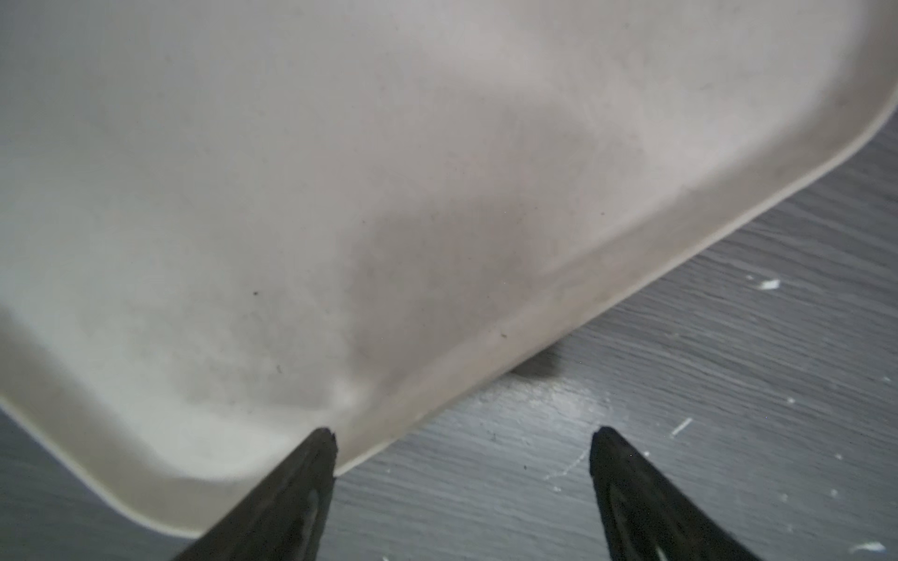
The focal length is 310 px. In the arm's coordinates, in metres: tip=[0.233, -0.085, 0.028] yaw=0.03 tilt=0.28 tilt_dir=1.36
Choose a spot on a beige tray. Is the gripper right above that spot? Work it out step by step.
Beige tray: at (325, 201)
Spot straight below the gripper: (454, 414)
Gap right in the picture ≈ -0.038 m
Gap up in the picture ≈ 0.068 m
Picture right, in the arm's axes = (cos(yaw), sin(yaw)) = (cos(0.03), sin(0.03)) = (1.000, 0.030)
Picture up, in the arm's axes = (-sin(yaw), cos(yaw)) = (-0.030, 1.000)
Move = gap right × picture right + gap up × picture up = -0.038 × (1.000, 0.030) + 0.068 × (-0.030, 1.000) = (-0.040, 0.067) m
Target = tip + move = (0.233, -0.085) + (-0.040, 0.067) = (0.193, -0.018) m
Distance to move = √((-0.040)² + 0.067²) = 0.078 m
Lined up (within 0.02 m)? 0.078 ≥ 0.02, so no
